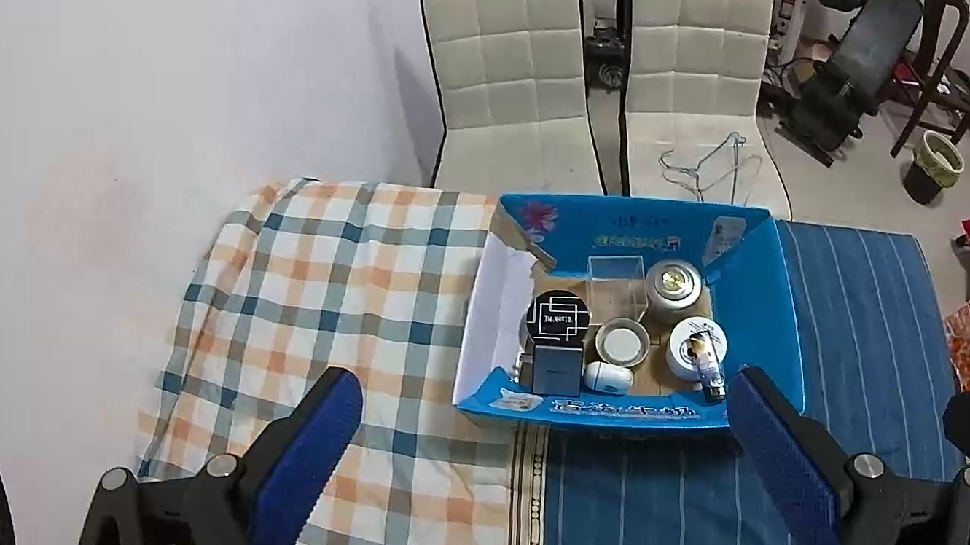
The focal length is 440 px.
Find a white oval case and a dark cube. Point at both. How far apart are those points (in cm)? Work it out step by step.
White oval case: at (606, 376), depth ≈ 43.0 cm
Dark cube: at (557, 371), depth ≈ 43.3 cm
Offset across the image ≈ 5.0 cm
Depth offset = 43.3 - 43.0 = 0.3 cm
Distance = sqrt(offset across the image^2 + depth offset^2) = sqrt(5.0^2 + 0.3^2) = 5.0 cm
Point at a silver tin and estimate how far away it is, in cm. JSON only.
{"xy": [674, 287], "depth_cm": 46.4}
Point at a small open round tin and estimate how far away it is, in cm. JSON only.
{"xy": [621, 343], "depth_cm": 46.9}
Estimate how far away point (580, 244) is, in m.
0.512
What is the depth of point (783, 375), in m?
0.364
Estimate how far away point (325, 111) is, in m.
0.816
